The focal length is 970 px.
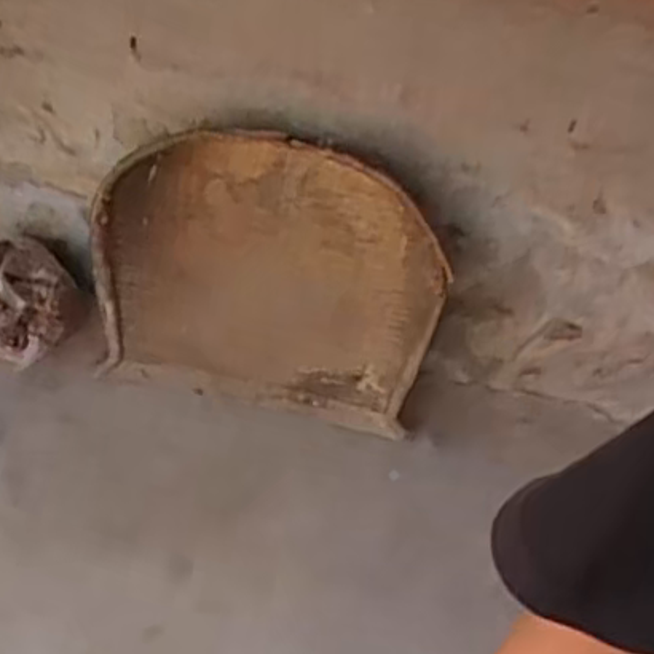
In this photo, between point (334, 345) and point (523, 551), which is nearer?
point (523, 551)

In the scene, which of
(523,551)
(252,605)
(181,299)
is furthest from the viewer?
(181,299)

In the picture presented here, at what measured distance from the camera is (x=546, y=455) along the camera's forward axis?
5.754 feet

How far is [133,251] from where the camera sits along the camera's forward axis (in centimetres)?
164.4

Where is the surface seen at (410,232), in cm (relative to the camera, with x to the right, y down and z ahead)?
(12.9, -14.6, 155.3)

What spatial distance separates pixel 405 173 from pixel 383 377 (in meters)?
0.35

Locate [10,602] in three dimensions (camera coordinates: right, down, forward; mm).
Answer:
(-483, 419, 1430)

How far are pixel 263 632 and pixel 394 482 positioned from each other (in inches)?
13.41

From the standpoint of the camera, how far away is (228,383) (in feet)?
5.78

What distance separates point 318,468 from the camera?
1.70 meters

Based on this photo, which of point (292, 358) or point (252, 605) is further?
point (292, 358)

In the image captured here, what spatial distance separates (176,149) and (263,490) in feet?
1.94

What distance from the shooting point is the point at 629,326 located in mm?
1718

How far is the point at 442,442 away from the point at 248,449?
1.114ft

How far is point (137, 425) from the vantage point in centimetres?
171.9

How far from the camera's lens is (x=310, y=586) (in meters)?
1.59

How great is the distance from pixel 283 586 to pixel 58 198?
2.635 feet

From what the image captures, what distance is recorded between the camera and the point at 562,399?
188.2 centimetres

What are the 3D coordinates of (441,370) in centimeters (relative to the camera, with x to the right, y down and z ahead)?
(21.3, 8.3, 184.7)

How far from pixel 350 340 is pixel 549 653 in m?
1.37

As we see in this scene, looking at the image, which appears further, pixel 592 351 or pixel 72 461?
pixel 592 351

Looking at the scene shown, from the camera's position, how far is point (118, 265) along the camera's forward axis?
163.1cm

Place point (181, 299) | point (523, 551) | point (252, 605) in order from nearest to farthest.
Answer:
1. point (523, 551)
2. point (252, 605)
3. point (181, 299)
